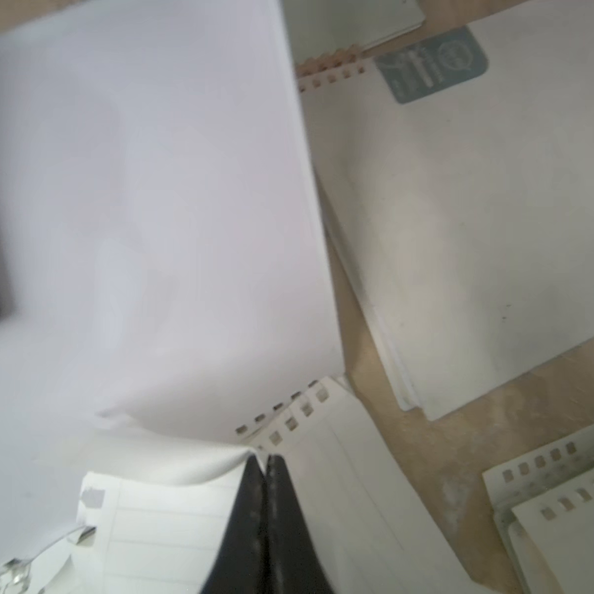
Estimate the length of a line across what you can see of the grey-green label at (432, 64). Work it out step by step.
Actual size ≈ 3.4 cm
Opposite edges: (423, 40), (442, 90)
Apparent size = √((442 - 423)² + (90 - 40)²) = 53 px
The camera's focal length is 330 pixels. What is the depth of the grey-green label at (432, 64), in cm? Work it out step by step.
Depth = focal length × actual size / apparent size = 330 × 3.4 / 53 = 21.2 cm
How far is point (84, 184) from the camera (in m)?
0.078
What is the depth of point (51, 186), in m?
0.076
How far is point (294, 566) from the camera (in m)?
0.061
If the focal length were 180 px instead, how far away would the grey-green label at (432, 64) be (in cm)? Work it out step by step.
Depth = focal length × actual size / apparent size = 180 × 3.4 / 53 = 11.5 cm
